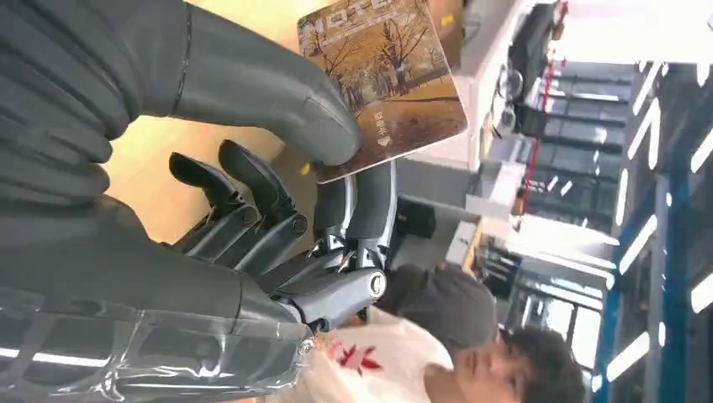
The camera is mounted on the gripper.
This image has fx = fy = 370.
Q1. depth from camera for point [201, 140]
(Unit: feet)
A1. That's 1.5 feet.

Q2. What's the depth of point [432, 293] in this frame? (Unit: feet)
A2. Approximately 5.8 feet.

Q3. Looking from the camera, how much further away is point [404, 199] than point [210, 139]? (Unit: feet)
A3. Just about 7.7 feet.

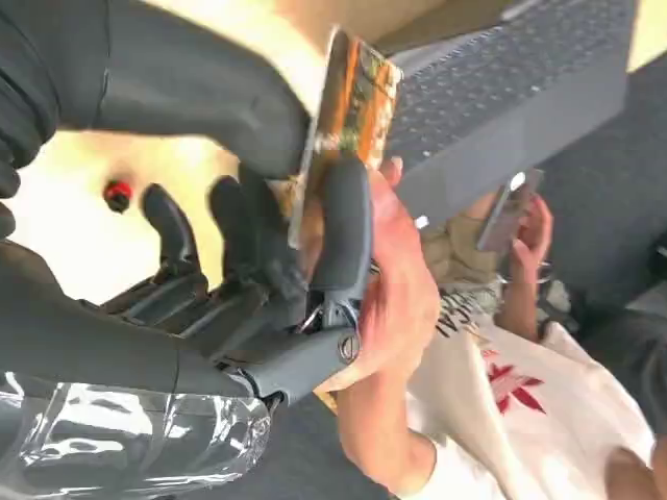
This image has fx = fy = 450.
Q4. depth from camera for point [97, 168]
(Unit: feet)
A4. That's 1.2 feet.

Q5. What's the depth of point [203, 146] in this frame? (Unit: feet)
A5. Approximately 1.3 feet.

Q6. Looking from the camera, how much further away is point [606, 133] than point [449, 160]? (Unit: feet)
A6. Just about 3.7 feet.

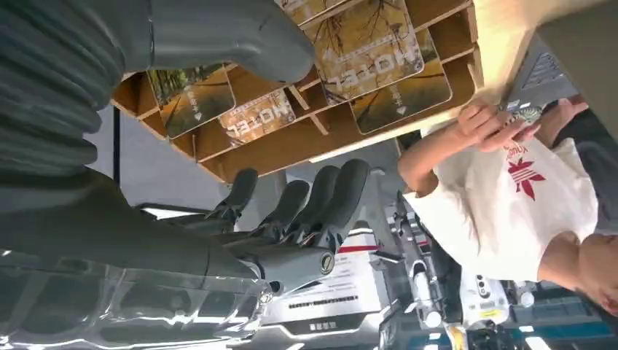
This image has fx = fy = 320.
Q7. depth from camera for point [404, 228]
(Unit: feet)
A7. That's 6.3 feet.

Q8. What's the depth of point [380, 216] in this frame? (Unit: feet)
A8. Approximately 12.1 feet.

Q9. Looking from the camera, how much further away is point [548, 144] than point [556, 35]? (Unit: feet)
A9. Just about 1.8 feet.

